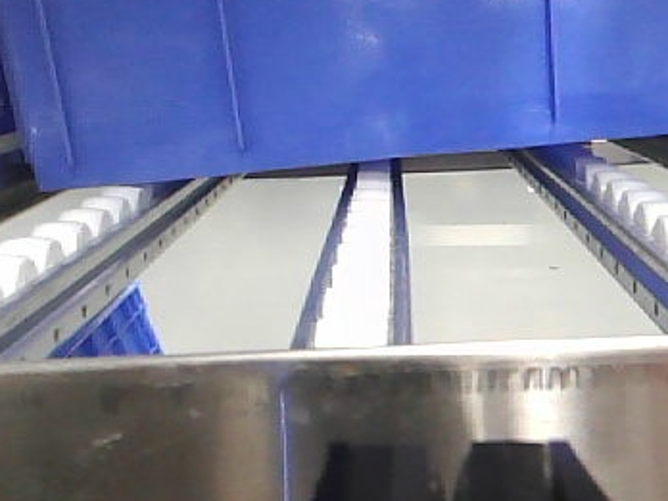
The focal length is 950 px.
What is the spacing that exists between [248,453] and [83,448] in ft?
0.11

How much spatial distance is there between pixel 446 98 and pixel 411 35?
0.142 feet

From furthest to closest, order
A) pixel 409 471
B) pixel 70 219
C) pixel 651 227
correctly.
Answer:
1. pixel 70 219
2. pixel 651 227
3. pixel 409 471

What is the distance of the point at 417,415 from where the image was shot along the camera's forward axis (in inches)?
7.46

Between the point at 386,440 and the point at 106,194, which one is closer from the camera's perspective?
the point at 386,440

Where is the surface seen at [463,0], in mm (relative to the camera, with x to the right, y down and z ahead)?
(77, -149, 560)

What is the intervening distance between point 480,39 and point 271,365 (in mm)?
418

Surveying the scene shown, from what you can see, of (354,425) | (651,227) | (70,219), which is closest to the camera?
(354,425)

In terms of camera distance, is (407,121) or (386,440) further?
(407,121)

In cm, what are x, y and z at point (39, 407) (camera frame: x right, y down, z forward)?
(-5.8, 3.1, 19.9)

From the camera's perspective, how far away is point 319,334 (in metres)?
0.30

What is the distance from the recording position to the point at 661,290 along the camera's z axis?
0.39 m

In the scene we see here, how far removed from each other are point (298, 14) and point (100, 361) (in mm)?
399

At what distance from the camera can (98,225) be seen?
508mm

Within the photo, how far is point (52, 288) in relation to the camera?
0.43 metres

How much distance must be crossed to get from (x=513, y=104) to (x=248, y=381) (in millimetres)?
418

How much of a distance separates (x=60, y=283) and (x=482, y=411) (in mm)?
295

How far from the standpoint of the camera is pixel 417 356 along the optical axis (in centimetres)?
18.8

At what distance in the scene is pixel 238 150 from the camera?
586 millimetres

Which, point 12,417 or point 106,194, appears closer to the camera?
point 12,417

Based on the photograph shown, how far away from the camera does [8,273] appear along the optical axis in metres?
0.42

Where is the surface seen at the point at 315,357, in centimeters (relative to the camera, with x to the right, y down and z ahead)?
(-0.3, 2.1, 18.9)

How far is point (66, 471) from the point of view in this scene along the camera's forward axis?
196 millimetres
